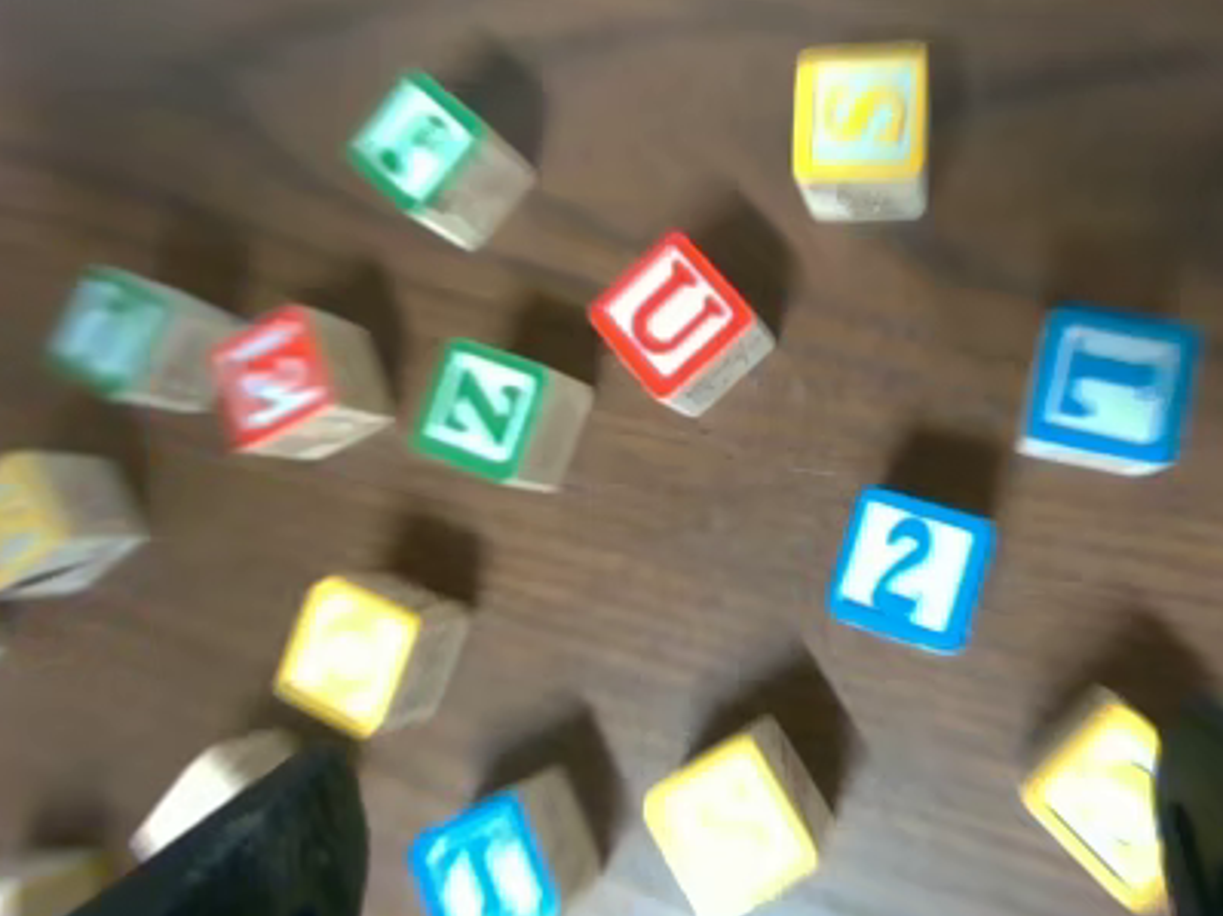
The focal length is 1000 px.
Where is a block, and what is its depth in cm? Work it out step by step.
Position in the image: (672, 320)
Edge pixels: (630, 271), (731, 386)
Size in the image = √((731 − 630)² + (386 − 271)²) = 153 px
Actual size ≈ 3.7 cm
Depth = focal length × actual size ÷ size in the image = 1000 × 3.7 ÷ 153 = 24.2 cm
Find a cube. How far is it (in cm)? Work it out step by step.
Position in the image: (734, 813)
Edge pixels: (670, 866), (812, 781)
Size in the image = √((812 − 670)² + (866 − 781)²) = 165 px
Actual size ≈ 3.7 cm
Depth = focal length × actual size ÷ size in the image = 1000 × 3.7 ÷ 165 = 22.4 cm
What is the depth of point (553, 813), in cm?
24.2
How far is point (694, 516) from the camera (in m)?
0.26
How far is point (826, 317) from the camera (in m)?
0.26
